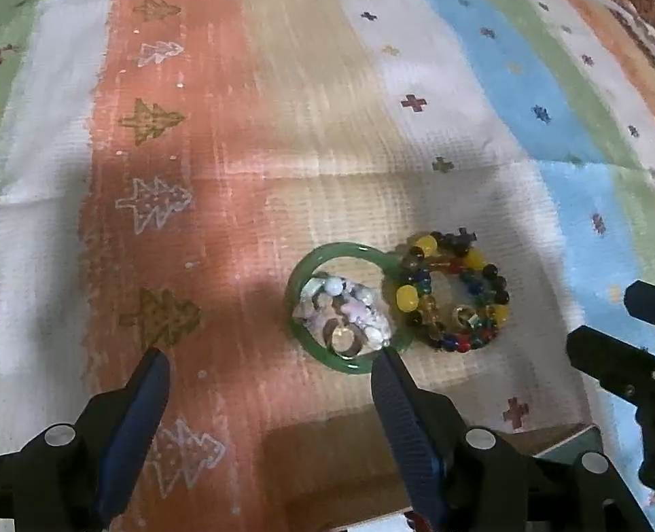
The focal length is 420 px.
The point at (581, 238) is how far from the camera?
28 centimetres
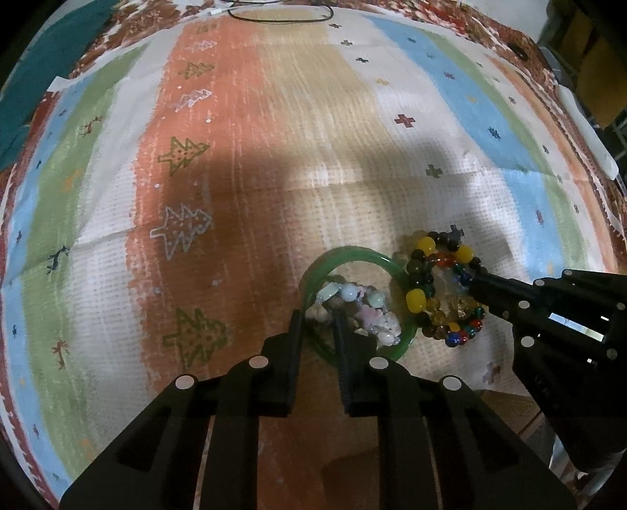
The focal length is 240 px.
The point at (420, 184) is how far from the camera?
17 centimetres
